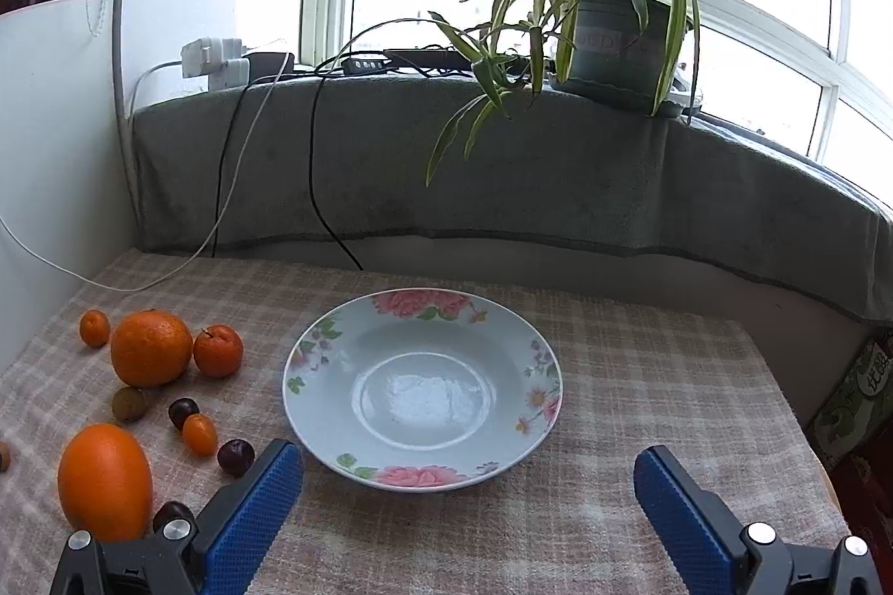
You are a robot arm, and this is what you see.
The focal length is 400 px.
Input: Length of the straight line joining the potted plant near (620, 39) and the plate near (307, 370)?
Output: 0.385 m
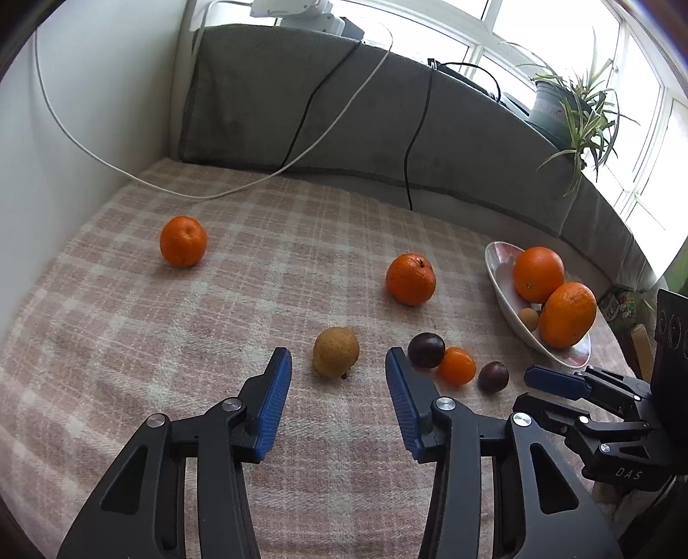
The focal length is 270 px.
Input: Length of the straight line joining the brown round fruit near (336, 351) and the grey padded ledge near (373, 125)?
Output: 0.285 m
